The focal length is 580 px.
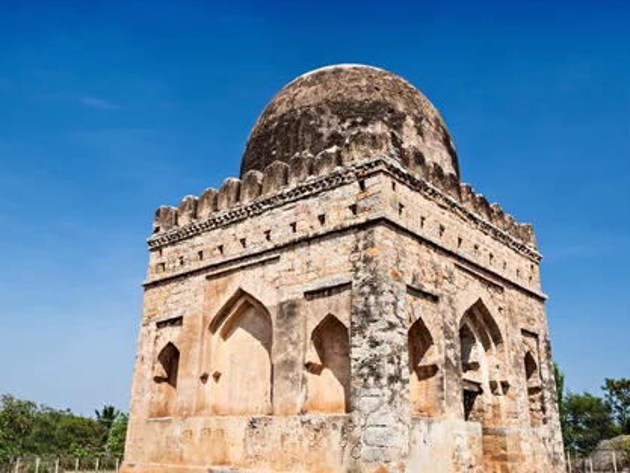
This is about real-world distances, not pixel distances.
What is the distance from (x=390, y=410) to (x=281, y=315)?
2.65m

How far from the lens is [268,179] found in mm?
11152

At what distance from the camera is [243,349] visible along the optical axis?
10.9 meters

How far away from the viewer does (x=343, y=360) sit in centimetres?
926

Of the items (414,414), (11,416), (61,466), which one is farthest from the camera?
(11,416)

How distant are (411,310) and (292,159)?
367 centimetres

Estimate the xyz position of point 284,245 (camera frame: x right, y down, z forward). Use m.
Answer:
(-0.55, 0.16, 10.36)

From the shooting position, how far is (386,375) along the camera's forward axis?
8.34 meters

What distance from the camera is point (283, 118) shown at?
1259cm

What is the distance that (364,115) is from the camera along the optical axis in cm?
1185

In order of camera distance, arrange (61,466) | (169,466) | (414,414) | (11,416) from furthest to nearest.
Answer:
(11,416) > (61,466) > (169,466) > (414,414)

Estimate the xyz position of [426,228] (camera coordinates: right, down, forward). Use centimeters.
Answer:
(197, -13, 1036)

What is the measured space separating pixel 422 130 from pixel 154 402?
8013 mm

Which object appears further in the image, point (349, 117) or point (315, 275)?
point (349, 117)

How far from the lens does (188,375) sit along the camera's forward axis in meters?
11.2

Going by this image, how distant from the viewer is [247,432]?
383 inches

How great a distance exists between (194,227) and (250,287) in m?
2.33

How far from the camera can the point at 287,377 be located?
372 inches

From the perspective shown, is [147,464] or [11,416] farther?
[11,416]

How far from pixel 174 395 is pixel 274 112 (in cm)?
651

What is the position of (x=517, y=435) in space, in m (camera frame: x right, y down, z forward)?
(3.86, 3.82, 11.26)

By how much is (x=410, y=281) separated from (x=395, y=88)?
517 centimetres
